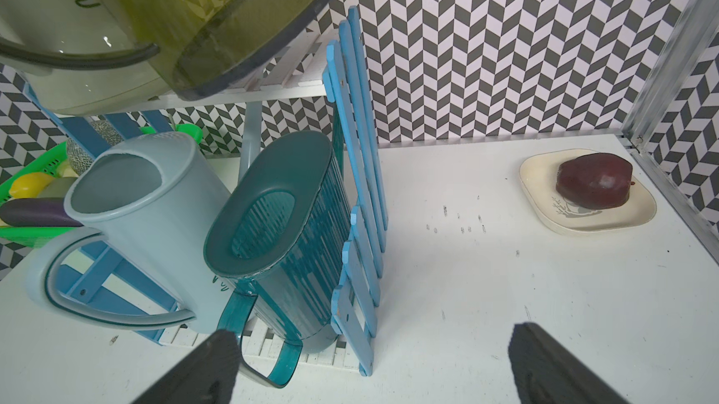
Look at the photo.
Input: Distance between end-effector fingertips and the dark teal jug at 292,184 in m?
Output: 0.170 m.
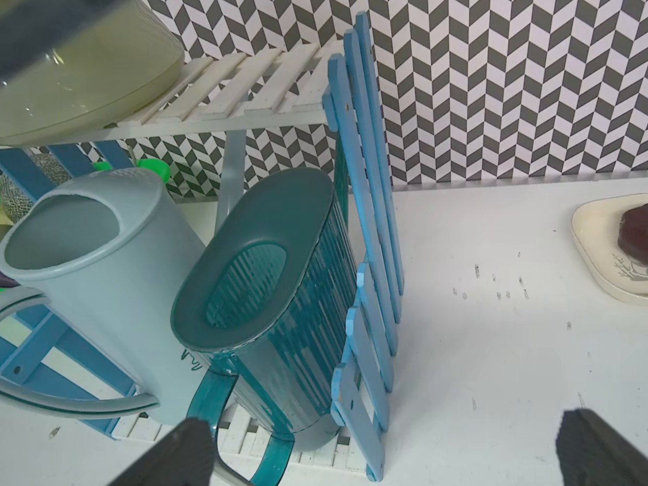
Input: Distance between end-effector fingertips and the shelf rack at 310,83 in m?
Output: 0.172 m.
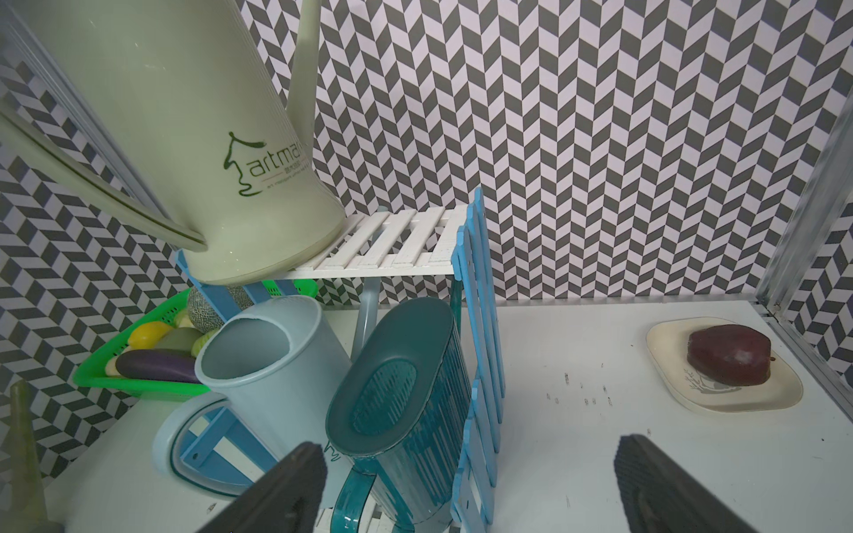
Input: Distance between end-effector fingertips and the dark teal jug at 410,463 in m?
Output: 0.161 m.
